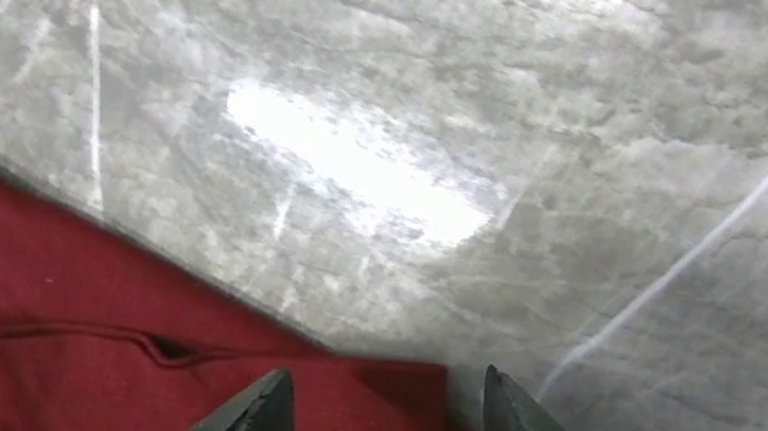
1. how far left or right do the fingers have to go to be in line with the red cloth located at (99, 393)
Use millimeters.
90 millimeters to the left, more or less.
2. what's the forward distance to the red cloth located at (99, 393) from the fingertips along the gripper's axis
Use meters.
Still 0.031 meters.
